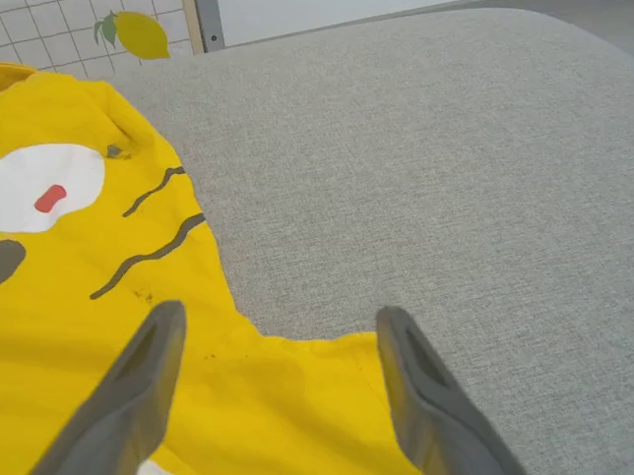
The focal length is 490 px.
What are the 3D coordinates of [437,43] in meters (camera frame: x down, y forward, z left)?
(-0.157, 0.417, -0.097)

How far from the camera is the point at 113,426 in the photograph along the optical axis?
0.070 meters

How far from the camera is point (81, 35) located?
81.8cm

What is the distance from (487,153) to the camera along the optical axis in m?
0.306

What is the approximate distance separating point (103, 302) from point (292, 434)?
10.6cm

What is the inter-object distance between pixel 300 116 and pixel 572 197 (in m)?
0.169

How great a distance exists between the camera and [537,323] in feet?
0.739

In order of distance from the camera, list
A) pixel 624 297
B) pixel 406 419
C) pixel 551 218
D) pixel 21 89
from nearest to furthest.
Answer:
pixel 406 419 → pixel 624 297 → pixel 551 218 → pixel 21 89

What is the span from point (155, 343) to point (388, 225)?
18.6 cm

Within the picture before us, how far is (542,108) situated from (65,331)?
321mm

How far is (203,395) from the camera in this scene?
0.600 feet

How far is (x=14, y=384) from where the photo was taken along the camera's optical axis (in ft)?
0.608

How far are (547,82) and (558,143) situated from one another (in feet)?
0.250

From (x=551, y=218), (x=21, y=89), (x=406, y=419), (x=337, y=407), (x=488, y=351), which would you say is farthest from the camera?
(x=21, y=89)

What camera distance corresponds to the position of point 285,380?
182 mm

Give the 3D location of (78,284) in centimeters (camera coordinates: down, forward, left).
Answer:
(2.2, 22.0, 11.4)

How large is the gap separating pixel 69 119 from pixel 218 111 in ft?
0.321

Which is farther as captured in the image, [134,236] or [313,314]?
[134,236]

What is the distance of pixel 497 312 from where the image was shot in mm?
227

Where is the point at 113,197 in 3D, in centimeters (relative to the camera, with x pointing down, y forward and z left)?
(-2.3, 26.4, 11.4)

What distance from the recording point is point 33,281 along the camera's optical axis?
0.720ft

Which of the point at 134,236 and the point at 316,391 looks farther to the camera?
the point at 134,236

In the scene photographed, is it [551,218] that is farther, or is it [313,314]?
[551,218]
